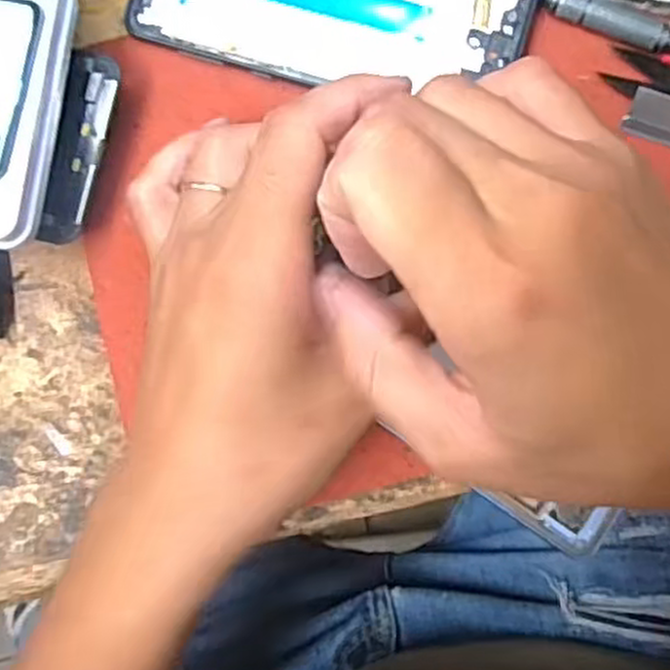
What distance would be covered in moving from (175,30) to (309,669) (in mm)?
340

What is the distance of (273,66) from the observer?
12.07 inches

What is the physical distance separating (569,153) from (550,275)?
0.040 meters

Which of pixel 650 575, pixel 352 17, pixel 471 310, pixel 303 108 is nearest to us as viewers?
pixel 471 310

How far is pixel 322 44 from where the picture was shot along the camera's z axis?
30.5 centimetres

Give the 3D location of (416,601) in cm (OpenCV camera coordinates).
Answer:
(4.7, 15.1, 45.4)

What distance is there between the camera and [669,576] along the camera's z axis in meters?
0.415

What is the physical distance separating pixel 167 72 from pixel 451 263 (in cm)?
19.2

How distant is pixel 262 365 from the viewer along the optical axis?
222mm

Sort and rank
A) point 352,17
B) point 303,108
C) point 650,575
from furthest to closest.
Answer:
point 650,575 → point 352,17 → point 303,108

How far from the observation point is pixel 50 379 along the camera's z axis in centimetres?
31.4

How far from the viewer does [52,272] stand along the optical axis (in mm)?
315

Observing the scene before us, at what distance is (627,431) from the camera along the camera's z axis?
0.617 ft

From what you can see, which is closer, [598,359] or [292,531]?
[598,359]

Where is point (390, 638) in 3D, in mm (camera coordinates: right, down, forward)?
(31, 167, 444)

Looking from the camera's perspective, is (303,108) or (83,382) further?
(83,382)

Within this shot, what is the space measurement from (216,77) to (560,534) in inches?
8.80

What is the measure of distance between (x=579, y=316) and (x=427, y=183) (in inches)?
1.87

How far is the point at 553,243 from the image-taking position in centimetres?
17.5

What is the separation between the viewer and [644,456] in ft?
0.628

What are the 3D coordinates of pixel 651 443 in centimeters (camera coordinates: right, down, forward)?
(7.8, 2.7, 19.0)

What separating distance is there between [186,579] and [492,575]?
10.78 inches

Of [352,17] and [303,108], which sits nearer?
[303,108]
